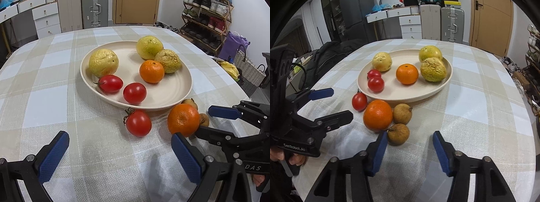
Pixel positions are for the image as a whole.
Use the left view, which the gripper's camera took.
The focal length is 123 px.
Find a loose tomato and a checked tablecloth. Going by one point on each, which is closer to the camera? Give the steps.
Loose tomato: pixel (138, 123), depth ≈ 16.7 cm
Checked tablecloth: pixel (43, 107), depth ≈ 21.1 cm
Depths: 16.7 < 21.1
Closer to the camera: loose tomato
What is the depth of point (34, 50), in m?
0.386
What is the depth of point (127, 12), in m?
2.429
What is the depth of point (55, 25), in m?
1.467
